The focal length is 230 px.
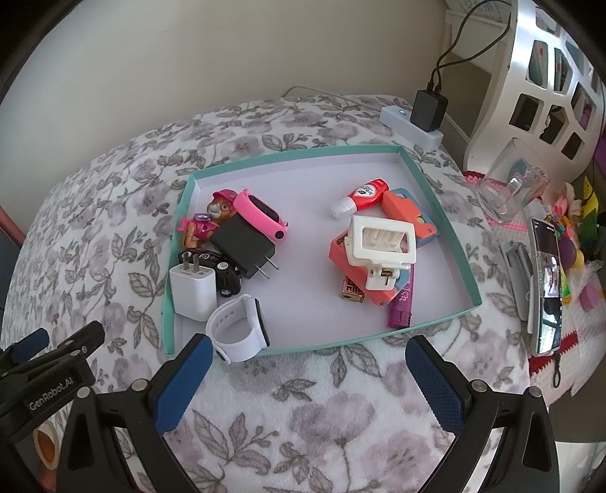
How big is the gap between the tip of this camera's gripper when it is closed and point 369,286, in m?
0.06

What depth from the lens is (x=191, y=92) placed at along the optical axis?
38.8 cm

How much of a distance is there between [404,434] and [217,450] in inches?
6.52

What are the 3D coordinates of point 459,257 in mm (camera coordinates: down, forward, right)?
(-10, 201, 155)

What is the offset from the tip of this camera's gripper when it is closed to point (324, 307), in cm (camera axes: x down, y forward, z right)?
(0.0, 7.9, 1.4)

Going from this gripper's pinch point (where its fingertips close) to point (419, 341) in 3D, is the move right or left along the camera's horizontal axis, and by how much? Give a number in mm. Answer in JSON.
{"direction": "right", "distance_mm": 50}

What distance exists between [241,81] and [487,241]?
568mm

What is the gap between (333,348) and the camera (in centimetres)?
19.3

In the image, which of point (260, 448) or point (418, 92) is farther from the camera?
point (418, 92)

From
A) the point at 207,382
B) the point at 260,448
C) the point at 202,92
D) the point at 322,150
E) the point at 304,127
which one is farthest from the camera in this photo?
the point at 202,92

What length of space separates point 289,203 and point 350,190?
7.5 centimetres

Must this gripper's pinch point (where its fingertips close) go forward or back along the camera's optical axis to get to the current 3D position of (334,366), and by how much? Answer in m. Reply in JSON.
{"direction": "forward", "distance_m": 0.056}

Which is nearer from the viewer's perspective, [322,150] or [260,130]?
[322,150]

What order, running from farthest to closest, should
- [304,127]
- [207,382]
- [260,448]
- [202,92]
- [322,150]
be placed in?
1. [202,92]
2. [304,127]
3. [322,150]
4. [207,382]
5. [260,448]

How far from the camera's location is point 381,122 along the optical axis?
351 millimetres

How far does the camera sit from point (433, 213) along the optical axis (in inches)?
9.25

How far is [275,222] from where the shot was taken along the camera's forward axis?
20.6cm

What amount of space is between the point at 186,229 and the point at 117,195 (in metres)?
0.26

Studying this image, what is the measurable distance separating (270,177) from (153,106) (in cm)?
46.1

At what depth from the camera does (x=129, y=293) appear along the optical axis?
0.23 m

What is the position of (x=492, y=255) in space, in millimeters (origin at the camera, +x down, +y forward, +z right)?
(-15, 223, 230)

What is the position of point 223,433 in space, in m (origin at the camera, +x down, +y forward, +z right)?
(0.147, 0.159, -0.075)

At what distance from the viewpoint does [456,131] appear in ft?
1.16

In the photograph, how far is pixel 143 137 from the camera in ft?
1.36

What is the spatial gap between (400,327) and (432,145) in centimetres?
30.0

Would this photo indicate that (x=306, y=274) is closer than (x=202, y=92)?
Yes

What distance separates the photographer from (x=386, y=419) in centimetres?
16.0
